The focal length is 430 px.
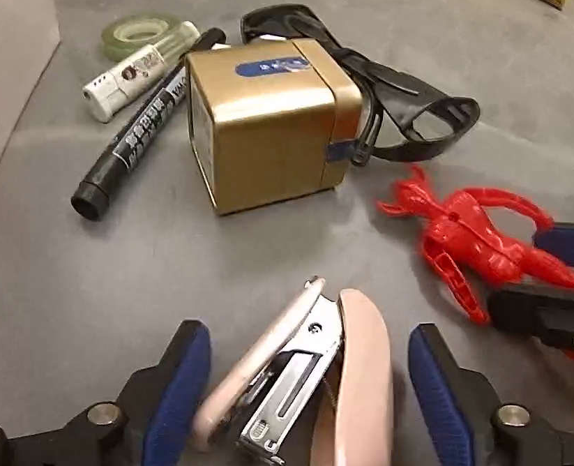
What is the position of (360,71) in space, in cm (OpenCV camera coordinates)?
(3.3, -7.3, 18.3)

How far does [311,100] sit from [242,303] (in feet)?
0.23

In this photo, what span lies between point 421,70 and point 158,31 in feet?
0.54

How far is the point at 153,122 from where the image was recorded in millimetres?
174

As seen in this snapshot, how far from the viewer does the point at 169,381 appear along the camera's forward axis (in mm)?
88

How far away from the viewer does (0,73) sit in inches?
5.99

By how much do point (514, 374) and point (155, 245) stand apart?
13.6cm

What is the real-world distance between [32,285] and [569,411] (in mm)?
198

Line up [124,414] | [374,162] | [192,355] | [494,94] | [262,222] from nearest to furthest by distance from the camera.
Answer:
[124,414] < [192,355] < [262,222] < [374,162] < [494,94]

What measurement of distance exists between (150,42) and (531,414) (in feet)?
0.78

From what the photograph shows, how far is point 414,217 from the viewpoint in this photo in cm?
16.9

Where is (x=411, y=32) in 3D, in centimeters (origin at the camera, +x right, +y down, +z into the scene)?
(8.8, -14.4, 27.6)

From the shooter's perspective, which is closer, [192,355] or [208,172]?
[192,355]

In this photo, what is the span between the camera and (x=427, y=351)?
100mm

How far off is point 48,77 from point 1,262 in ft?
0.41

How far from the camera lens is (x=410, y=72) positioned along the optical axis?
0.782ft

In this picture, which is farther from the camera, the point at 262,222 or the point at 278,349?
the point at 262,222

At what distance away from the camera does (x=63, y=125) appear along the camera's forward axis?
0.18 metres

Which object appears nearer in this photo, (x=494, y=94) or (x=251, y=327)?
(x=251, y=327)

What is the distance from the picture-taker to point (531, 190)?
18.8 cm

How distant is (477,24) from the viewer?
0.31 metres

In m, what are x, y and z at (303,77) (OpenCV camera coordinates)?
(0.005, -0.052, 0.138)

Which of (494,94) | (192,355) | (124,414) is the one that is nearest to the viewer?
(124,414)
